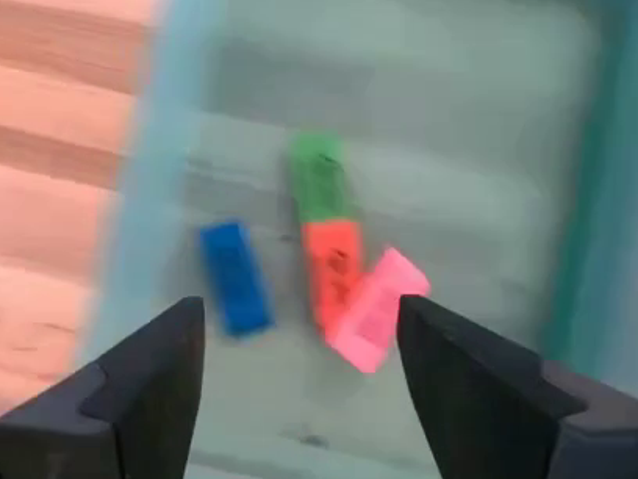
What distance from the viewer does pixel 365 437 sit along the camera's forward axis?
0.745ft

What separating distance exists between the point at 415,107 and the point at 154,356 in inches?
7.43

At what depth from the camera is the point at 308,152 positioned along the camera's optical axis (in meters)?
0.218

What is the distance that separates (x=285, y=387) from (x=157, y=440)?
15.9cm

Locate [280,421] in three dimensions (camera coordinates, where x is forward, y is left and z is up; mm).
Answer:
(223, 17, -80)

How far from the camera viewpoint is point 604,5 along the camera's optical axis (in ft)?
0.771

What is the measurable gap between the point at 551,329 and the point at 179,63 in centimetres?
20.1

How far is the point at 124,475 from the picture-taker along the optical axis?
0.189ft

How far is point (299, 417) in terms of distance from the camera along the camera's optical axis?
0.224 meters

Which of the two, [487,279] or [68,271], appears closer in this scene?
[68,271]

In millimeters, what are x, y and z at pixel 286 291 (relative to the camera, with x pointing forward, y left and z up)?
(225, 15, -23)

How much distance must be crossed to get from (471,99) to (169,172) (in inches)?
5.48

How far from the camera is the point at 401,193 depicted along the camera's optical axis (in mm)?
231

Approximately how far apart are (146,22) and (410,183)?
139 mm

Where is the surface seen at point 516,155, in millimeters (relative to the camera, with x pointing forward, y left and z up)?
(237, -87, 38)

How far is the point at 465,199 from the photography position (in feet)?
0.768

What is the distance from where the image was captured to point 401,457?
0.749 ft

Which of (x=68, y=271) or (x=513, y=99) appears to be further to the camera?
(x=513, y=99)

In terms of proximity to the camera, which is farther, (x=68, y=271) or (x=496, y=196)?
(x=496, y=196)

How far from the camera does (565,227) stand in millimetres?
237

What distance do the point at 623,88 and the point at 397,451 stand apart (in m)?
0.181
